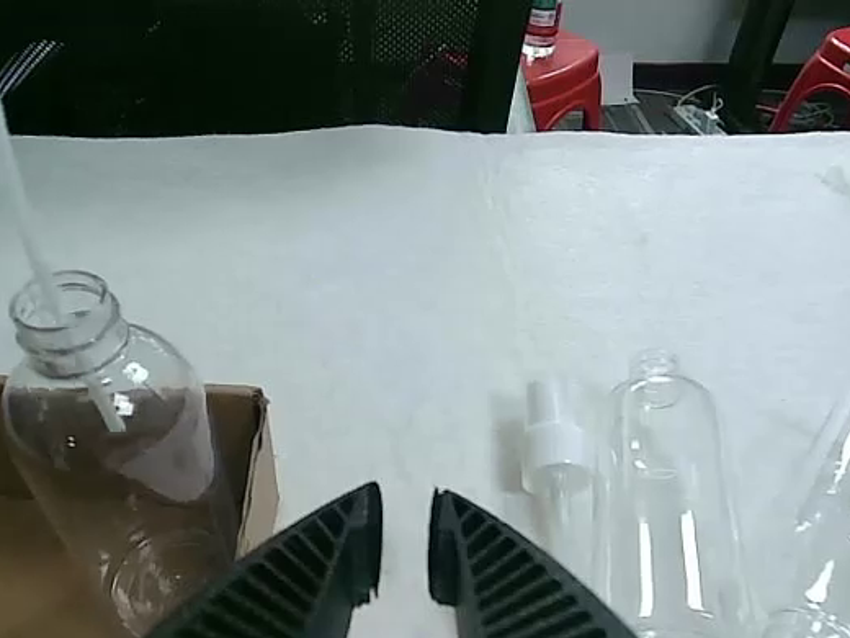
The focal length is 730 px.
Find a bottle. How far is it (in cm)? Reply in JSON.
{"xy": [133, 494], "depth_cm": 15.5}
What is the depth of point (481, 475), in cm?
25.7
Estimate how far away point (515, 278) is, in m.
0.332
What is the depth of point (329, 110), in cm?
56.7
